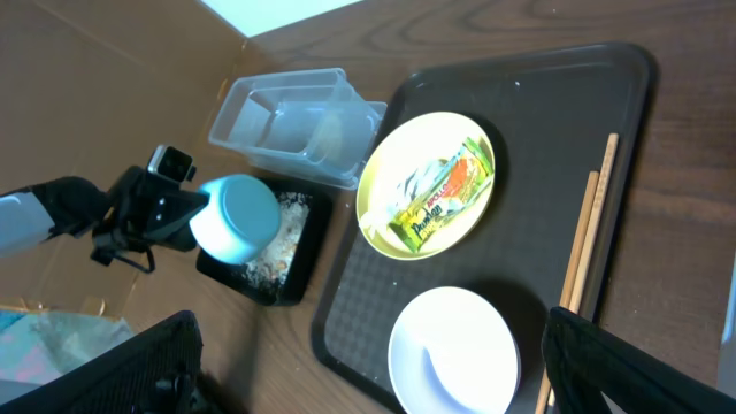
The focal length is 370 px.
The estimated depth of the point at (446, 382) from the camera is 0.348 m.
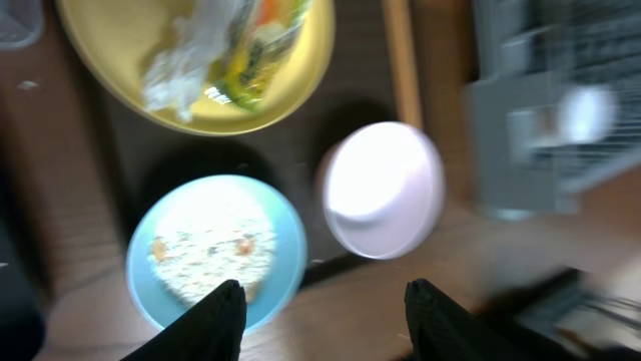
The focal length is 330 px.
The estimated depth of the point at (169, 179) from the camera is 0.249 m.
